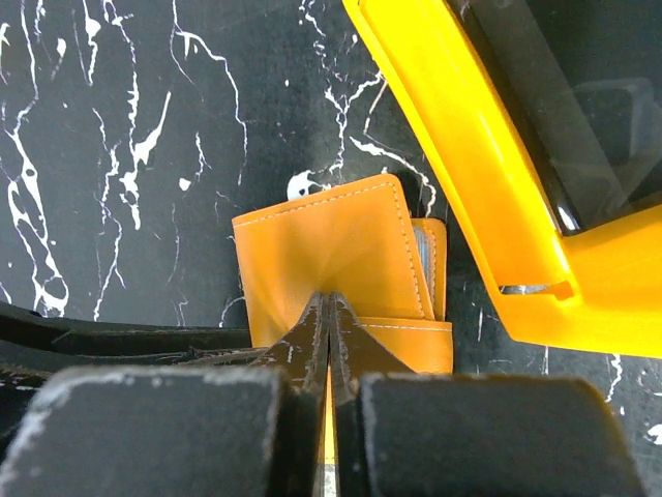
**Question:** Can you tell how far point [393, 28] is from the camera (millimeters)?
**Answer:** 94 mm.

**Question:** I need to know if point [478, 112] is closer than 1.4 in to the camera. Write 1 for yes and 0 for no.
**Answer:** 0

